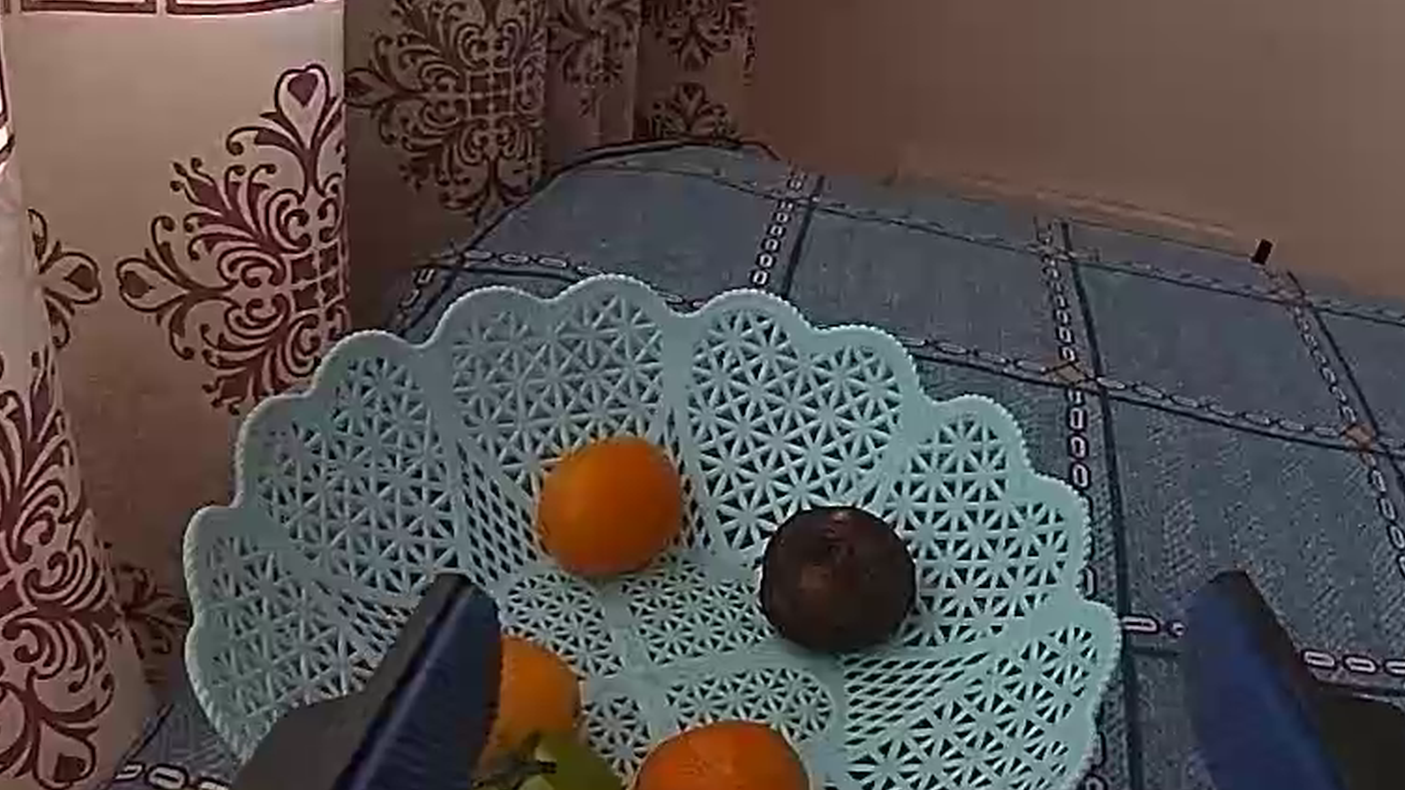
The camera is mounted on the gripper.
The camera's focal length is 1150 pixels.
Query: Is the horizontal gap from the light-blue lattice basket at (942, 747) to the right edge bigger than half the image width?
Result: No.
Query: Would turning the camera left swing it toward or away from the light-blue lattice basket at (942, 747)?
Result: Away from.
